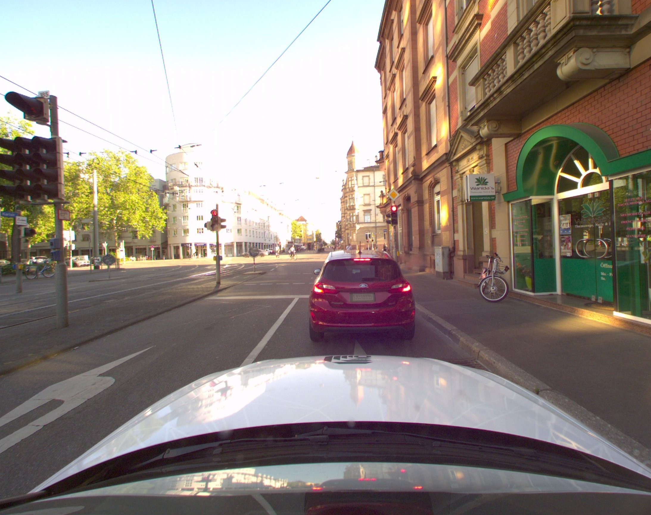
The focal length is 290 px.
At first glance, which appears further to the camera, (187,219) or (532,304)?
(187,219)

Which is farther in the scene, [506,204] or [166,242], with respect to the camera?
[166,242]

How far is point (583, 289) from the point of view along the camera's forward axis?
225 inches

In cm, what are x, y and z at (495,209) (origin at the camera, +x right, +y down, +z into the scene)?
(467, -130, 759)

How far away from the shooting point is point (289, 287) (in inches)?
445

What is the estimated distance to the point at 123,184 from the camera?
188 feet

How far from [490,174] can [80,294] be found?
1400 centimetres

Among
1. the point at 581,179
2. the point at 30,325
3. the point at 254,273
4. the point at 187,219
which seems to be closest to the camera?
the point at 581,179

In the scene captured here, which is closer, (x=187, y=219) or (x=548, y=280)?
(x=548, y=280)

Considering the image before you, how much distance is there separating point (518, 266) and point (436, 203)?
22.1 ft

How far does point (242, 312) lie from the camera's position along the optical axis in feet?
23.0

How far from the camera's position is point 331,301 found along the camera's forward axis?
4318 millimetres

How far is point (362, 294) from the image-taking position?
14.1ft

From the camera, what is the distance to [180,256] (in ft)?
214

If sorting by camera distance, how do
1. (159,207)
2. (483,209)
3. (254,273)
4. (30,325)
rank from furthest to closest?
1. (159,207)
2. (254,273)
3. (483,209)
4. (30,325)

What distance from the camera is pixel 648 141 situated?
3759 millimetres

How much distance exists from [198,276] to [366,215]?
4980 centimetres

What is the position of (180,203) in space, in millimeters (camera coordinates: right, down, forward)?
(-31329, -11770, 64477)

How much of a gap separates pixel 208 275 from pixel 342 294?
568 inches

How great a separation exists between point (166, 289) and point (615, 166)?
43.0 ft

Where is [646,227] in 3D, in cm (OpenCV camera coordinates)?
(507, -46, 422)

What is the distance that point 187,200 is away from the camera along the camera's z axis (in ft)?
208

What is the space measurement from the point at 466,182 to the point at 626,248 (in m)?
3.71
